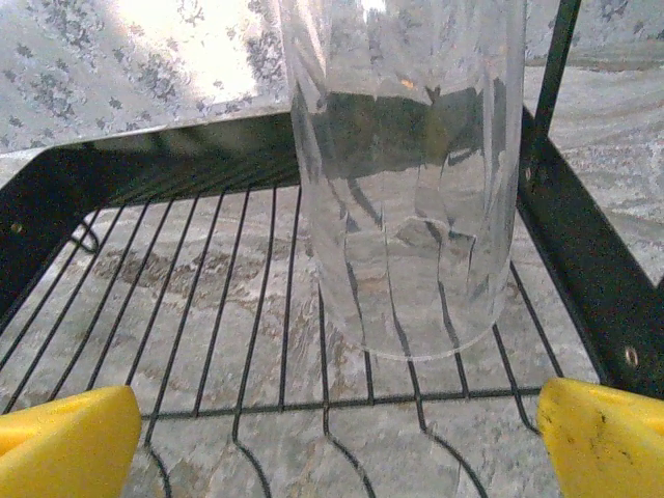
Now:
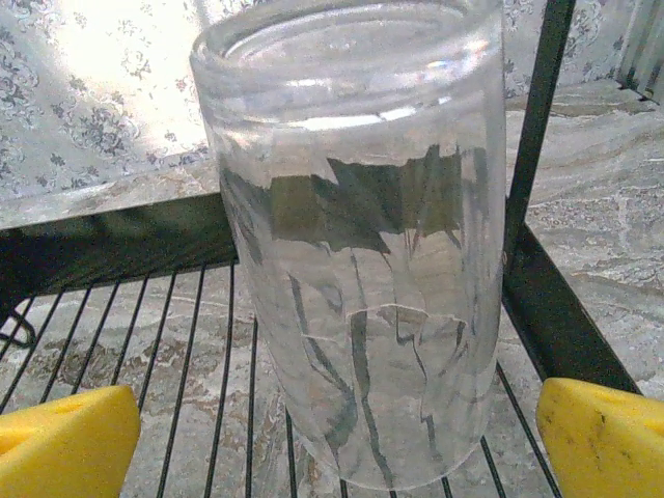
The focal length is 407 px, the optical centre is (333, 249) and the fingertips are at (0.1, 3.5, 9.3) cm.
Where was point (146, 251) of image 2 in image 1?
[200, 171]
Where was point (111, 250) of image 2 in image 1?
[169, 168]
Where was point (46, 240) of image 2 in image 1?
[114, 154]
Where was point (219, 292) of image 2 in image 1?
[260, 215]
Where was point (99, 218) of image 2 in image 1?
[161, 135]
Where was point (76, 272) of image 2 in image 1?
[136, 188]
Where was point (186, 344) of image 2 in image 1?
[230, 256]
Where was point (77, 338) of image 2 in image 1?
[134, 249]
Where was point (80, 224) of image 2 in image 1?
[144, 140]
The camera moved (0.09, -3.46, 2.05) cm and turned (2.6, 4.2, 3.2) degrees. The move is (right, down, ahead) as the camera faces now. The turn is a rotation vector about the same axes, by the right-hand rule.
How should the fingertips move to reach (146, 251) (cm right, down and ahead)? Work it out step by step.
In image 1: (200, 171)
Lens distortion: small
Corrected for the turn = (200, 171) rotated by (-2.6, -4.2, -3.2) degrees = (163, 197)
Shift in y = 197 - 251 = -54 px
Pixels from centre = 197 - 249 = -52 px
Depth = (focal length · move down - pixels from centre · move ahead) / shift = (407 · (-3.46) - (-52) · 2.05) / (-54) = (-1408.22 - (-106.6)) / (-54) = -1301.62 / (-54) = 24.1 cm
Right of the camera = (x - centre x) · depth / focal length = (146 - 333) · 24.1 / 407 = -11.1 cm
Down from the camera = (y - centre y) · depth / focal length = (251 - 249) · 24.1 / 407 = 0.1 cm
Offset = (right, down, depth) - fingertips = (-11.1, 0.1, 24.1) - (0.1, 3.5, 9.3) = (-11.2, -3.4, 14.8) cm
Between the fingers? no
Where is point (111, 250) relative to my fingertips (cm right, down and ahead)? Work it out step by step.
In image 1: (169, 168)
Lens distortion: small
Corrected for the turn = (169, 168) rotated by (-2.6, -4.2, -3.2) degrees = (131, 195)
Shift in y = 195 - 250 = -55 px
Pixels from centre = 195 - 249 = -54 px
Depth = (focal length · move down - pixels from centre · move ahead) / shift = (407 · (-3.46) - (-54) · 2.05) / (-55) = (-1408.22 - (-110.7)) / (-55) = -1297.52 / (-55) = 23.6 cm
Right of the camera = (x - centre x) · depth / focal length = (111 - 333) · 23.6 / 407 = -12.9 cm
Down from the camera = (y - centre y) · depth / focal length = (250 - 249) · 23.6 / 407 = 0.1 cm
Offset = (right, down, depth) - fingertips = (-12.9, 0.1, 23.6) - (0.1, 3.5, 9.3) = (-13.0, -3.4, 14.3) cm
Between the fingers? no
